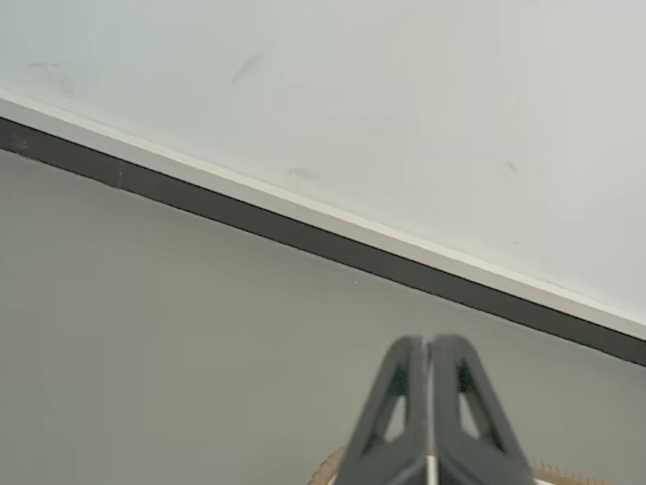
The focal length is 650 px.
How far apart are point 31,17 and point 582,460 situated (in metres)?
0.707

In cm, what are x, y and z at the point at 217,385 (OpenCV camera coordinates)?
(-9.6, 13.4, 61.1)

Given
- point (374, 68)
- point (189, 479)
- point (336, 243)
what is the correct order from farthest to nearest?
point (336, 243), point (374, 68), point (189, 479)

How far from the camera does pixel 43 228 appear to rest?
0.695 meters

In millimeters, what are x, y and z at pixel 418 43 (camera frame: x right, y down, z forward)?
(90, -183, 610)

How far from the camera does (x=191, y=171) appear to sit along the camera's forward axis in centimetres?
73.1

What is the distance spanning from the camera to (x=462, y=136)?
2.163 ft

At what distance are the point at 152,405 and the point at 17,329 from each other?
136 mm

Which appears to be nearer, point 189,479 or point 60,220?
point 189,479

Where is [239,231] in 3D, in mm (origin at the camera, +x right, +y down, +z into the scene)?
(-94, -12, 772)

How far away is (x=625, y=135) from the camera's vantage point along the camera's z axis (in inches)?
24.56

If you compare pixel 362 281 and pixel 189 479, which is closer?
pixel 189 479

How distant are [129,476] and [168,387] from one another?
3.60 inches

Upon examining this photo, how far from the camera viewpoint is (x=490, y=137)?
0.653m

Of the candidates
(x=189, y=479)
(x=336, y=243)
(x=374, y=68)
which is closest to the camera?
(x=189, y=479)

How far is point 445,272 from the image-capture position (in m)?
0.763

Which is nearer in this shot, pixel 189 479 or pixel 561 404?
pixel 189 479

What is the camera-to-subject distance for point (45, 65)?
695mm

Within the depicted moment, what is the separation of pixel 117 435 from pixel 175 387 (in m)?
0.067

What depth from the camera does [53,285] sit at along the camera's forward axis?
2.119 ft

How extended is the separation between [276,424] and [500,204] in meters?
0.333

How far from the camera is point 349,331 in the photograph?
707mm

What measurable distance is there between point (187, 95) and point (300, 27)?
14.1cm
